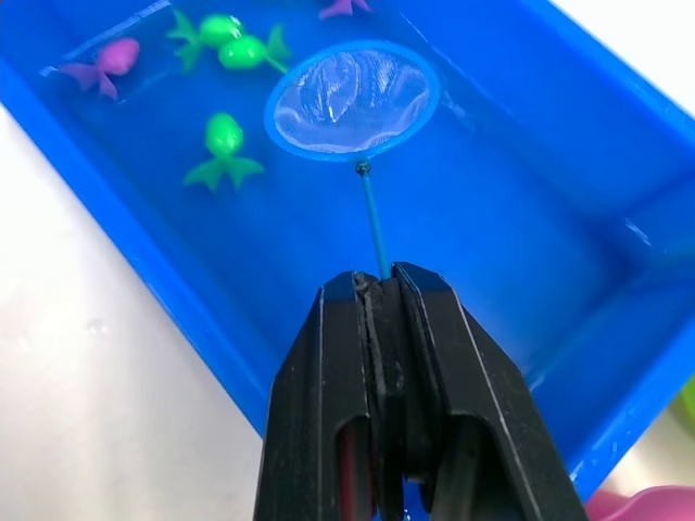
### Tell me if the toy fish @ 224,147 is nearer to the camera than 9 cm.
No

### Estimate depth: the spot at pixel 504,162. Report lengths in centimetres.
21.6 cm

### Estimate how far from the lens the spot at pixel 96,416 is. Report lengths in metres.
0.197 m

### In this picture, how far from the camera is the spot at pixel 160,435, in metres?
0.193 m

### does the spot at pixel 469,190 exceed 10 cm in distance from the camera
Yes

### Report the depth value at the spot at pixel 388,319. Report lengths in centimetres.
7.3 cm

